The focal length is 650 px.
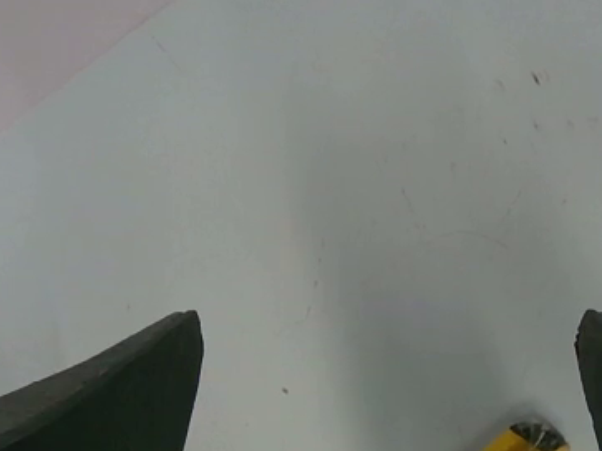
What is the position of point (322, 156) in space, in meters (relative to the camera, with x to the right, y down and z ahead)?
(0.016, -0.048, 0.457)

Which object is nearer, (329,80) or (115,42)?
(329,80)

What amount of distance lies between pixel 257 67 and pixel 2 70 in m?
0.24

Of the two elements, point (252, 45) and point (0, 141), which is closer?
point (252, 45)

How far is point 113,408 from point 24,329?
51.8 centimetres

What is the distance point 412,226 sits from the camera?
406 mm

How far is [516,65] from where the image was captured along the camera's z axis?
0.39 m

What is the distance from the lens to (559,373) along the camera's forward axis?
1.102 feet

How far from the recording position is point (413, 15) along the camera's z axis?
44.3 centimetres

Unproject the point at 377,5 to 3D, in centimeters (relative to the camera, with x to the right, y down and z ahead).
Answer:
(5.5, -15.5, 46.2)

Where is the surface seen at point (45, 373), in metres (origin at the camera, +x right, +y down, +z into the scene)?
(-0.205, 0.121, 0.554)

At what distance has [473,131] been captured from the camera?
399 millimetres

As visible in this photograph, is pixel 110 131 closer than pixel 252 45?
No

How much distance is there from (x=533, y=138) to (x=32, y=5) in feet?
1.33

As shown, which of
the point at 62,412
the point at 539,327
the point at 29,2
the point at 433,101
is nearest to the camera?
the point at 62,412

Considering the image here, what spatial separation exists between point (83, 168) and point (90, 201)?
0.109 ft

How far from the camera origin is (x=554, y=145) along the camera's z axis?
36.8cm

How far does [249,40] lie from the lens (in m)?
0.52

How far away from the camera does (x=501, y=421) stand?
347mm

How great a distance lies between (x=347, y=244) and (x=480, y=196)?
0.308 ft

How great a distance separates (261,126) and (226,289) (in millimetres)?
122

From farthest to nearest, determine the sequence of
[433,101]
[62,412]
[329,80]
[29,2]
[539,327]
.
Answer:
[29,2] → [329,80] → [433,101] → [539,327] → [62,412]

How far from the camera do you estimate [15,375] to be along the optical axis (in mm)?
573
